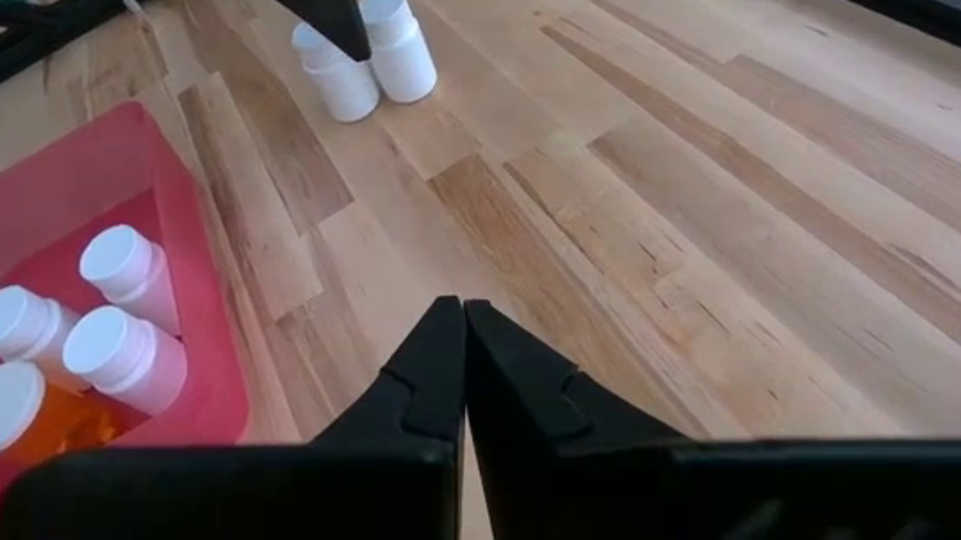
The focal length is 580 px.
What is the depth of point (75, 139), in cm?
40.5
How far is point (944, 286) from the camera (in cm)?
24.4
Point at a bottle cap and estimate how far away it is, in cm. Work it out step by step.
Pixel: (116, 255)
Edge pixels: (97, 286), (139, 233)
Apparent span = √((139 - 97)² + (286 - 233)²) = 68 px
Real span ≈ 3.5 cm
Distance = focal length × real span / apparent span = 580 × 3.5 / 68 = 29.9 cm
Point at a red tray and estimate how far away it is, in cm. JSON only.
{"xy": [6, 236], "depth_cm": 43.0}
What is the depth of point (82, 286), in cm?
41.1
